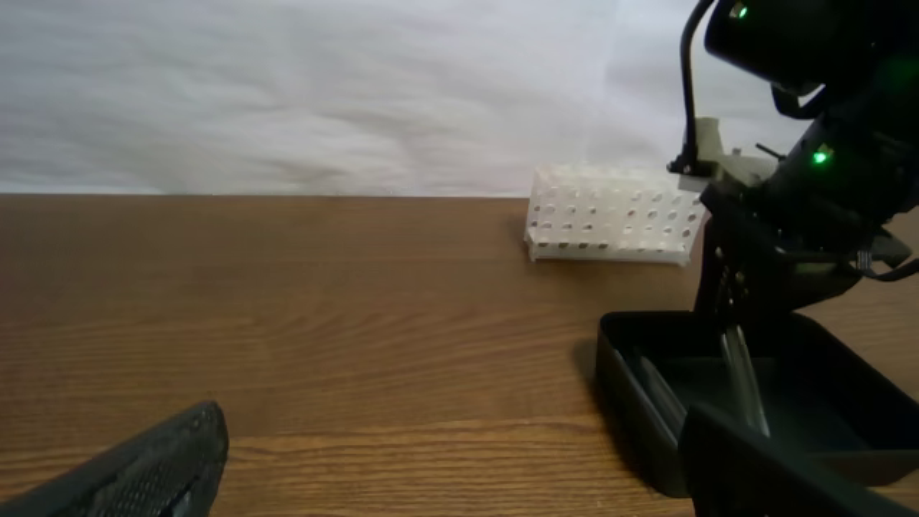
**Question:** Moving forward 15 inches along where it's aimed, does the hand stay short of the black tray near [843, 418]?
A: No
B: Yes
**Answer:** A

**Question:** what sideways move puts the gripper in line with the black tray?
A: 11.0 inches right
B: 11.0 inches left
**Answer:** A

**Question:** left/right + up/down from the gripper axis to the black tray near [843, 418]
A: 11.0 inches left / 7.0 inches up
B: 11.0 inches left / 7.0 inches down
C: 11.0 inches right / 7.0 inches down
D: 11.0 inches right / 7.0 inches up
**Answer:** C

